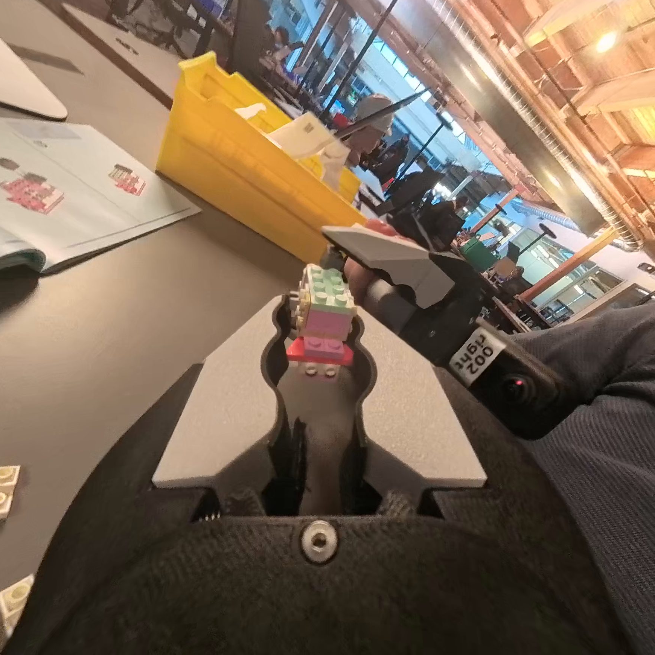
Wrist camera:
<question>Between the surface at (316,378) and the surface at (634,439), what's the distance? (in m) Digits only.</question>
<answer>0.255</answer>
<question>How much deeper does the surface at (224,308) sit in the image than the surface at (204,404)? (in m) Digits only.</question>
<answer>0.171</answer>
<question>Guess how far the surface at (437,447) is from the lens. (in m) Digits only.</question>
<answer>0.070</answer>
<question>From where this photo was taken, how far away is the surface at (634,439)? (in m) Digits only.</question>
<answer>0.237</answer>
